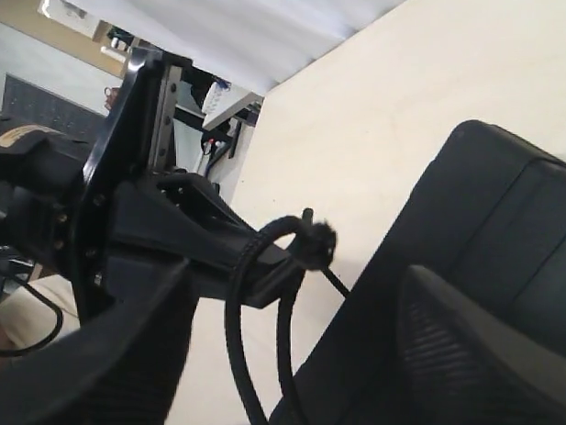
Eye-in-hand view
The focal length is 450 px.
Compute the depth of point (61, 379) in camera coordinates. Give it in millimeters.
62
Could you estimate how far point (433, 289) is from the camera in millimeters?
102
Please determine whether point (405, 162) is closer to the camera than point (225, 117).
Yes.
